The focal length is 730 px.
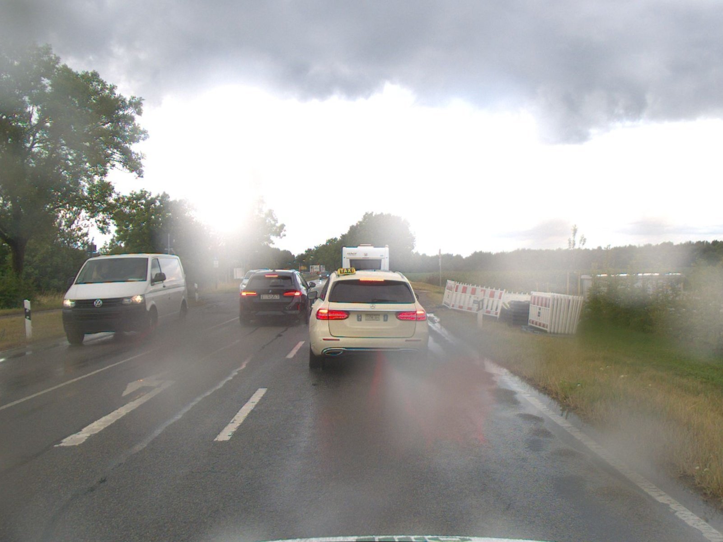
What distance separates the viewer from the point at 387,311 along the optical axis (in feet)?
34.3

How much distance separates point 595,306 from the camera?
2290 centimetres

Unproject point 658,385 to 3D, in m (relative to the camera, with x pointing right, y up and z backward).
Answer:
(4.26, -1.56, -10.39)

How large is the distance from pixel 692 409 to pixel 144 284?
1273cm

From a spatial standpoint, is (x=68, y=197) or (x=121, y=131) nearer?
(x=121, y=131)

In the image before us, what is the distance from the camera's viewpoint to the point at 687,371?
1302cm

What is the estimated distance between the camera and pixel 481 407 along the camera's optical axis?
821 cm

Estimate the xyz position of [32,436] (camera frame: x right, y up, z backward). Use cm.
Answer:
(-303, -145, -680)

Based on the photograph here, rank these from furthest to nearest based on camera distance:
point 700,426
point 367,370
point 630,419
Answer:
1. point 367,370
2. point 630,419
3. point 700,426

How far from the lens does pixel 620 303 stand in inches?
785

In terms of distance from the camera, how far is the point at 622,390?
26.8 feet

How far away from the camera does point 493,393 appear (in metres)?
9.23

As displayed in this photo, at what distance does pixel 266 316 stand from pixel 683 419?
13.6m

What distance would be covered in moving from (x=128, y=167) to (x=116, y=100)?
3.30m

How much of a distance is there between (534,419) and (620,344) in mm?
11049

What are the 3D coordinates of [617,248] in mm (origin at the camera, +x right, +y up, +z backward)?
(7566, 637, -21443)

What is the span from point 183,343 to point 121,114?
23451 mm

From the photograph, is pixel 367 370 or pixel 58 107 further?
pixel 58 107

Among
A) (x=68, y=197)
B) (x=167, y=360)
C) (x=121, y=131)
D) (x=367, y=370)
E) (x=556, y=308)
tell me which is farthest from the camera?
(x=68, y=197)

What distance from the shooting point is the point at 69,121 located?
3280 cm

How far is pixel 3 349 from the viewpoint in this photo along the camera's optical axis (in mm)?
15810

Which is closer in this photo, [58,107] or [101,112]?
[58,107]

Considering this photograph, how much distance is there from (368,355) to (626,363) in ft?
19.9
